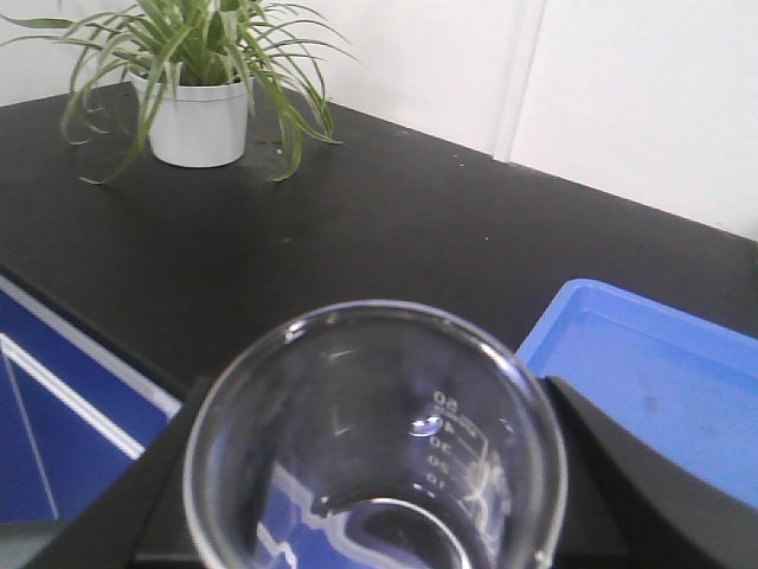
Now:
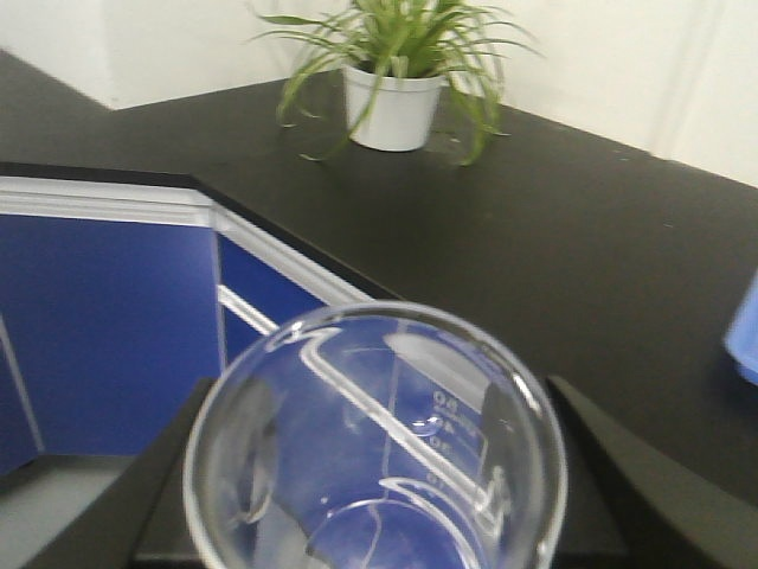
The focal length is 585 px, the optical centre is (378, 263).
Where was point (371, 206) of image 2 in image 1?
[147, 238]
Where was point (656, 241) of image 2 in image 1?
[471, 257]
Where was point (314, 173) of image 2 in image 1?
[91, 201]
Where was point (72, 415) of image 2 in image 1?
out of view
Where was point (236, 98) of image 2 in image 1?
[28, 114]
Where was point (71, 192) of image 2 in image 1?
out of view
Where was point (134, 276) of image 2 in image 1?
out of view
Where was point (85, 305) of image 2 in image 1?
out of view
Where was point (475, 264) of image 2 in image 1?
[252, 304]
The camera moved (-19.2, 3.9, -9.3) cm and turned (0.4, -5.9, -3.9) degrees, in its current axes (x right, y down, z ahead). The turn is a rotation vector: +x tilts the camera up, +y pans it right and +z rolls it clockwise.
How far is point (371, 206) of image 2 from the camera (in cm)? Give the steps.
In image 1: (147, 238)
Lens distortion: small
With the camera's turn undone = (147, 238) rotated by (-0.4, 5.9, 3.9) degrees = (216, 230)
Parallax in x = 216 - 371 = -155 px
Pixels from centre = 216 - 378 = -162 px
Depth = (focal length · move right - pixels from centre · move ahead) / parallax = (585 · (-19.2) - (-162) · (-9.3)) / (-155) = (-11232 - 1506.6) / (-155) = -12738.6 / (-155) = 82.2 cm
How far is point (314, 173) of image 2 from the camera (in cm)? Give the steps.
In image 1: (91, 201)
Lens distortion: small
With the camera's turn undone = (91, 201) rotated by (-0.4, 5.9, 3.9) degrees = (167, 191)
Parallax in x = 167 - 314 = -147 px
Pixels from centre = 167 - 378 = -211 px
Depth = (focal length · move right - pixels from centre · move ahead) / parallax = (585 · (-19.2) - (-211) · (-9.3)) / (-147) = (-11232 - 1962.3) / (-147) = -13194.3 / (-147) = 89.8 cm
